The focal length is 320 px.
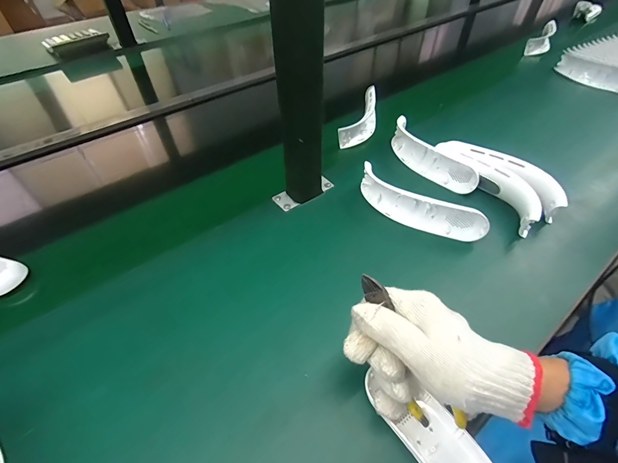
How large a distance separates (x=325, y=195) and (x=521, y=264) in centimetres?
29.7

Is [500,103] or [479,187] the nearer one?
[479,187]

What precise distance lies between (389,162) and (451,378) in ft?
1.415

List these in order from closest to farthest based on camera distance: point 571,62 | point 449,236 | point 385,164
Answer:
1. point 449,236
2. point 385,164
3. point 571,62

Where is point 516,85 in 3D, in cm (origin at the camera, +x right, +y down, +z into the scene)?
(57.5, -40.4, 88.2)

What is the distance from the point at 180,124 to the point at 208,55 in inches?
24.22

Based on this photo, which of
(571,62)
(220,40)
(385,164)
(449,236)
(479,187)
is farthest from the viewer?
(220,40)

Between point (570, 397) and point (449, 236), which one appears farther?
point (449, 236)

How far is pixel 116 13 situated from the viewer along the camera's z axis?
0.922m

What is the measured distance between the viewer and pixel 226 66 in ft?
7.333

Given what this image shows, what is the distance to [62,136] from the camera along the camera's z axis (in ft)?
2.149

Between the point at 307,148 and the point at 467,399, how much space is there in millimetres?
349

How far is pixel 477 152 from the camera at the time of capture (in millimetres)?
512

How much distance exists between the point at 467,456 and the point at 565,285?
0.273m

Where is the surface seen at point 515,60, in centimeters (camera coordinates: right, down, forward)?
(60.2, -49.7, 92.6)

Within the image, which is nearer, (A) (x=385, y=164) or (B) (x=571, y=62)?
(A) (x=385, y=164)

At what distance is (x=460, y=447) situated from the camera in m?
0.287

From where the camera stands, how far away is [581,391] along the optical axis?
0.235 m

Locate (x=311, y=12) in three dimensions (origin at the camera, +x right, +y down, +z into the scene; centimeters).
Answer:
(0.3, -22.9, 33.2)

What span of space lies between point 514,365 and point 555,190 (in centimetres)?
33.1

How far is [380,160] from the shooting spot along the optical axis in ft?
1.983

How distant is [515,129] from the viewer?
33.78 inches

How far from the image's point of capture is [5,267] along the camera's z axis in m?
0.412
